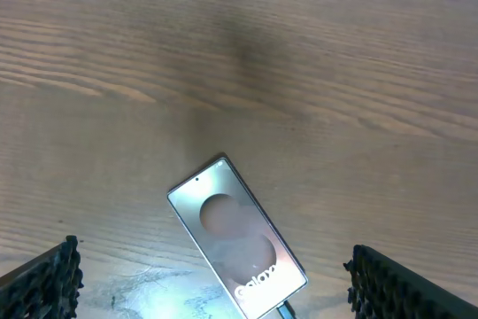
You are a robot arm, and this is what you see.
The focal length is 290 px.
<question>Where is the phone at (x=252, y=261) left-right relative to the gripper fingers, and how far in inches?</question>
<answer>That's 1.3 inches right.</answer>
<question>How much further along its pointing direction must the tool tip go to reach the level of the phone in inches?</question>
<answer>I'd say 6.1 inches.</answer>
